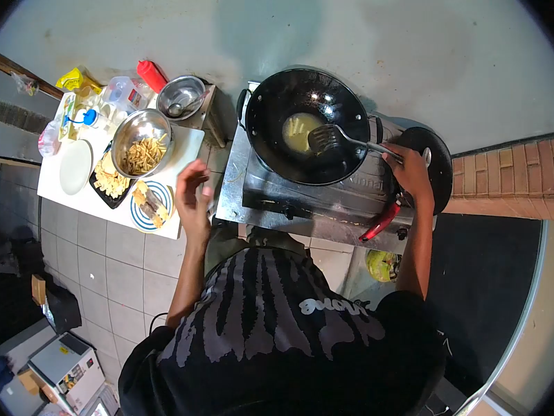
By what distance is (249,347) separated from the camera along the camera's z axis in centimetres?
19.8

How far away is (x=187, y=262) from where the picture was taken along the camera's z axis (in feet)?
1.184

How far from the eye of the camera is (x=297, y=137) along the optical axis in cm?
55.2

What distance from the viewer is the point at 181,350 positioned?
0.622 feet

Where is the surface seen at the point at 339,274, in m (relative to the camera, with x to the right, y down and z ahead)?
(0.471, 0.494, 1.505)

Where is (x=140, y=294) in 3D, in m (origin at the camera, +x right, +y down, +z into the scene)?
(-1.115, 0.709, 1.381)

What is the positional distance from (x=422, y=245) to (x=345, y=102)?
41.4 centimetres

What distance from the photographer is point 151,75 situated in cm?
55.2

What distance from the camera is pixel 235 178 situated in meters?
0.689

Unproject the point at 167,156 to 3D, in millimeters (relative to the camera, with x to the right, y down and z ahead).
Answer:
(-311, -148, 537)

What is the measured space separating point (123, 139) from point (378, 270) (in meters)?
1.505

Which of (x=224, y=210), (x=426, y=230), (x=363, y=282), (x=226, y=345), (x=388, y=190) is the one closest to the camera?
(x=226, y=345)

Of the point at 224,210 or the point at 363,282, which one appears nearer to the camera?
the point at 224,210

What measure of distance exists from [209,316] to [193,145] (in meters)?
0.519

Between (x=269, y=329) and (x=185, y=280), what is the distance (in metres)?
0.217

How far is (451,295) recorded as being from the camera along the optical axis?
1006 mm

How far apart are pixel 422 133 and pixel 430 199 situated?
39.8 cm

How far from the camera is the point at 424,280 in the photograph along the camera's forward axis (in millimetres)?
346

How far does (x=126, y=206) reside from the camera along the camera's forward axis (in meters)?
0.656

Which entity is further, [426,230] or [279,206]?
[279,206]

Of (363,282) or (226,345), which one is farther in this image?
(363,282)

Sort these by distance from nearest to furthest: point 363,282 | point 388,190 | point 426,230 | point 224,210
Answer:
1. point 426,230
2. point 388,190
3. point 224,210
4. point 363,282

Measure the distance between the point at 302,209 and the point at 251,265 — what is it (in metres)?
0.287
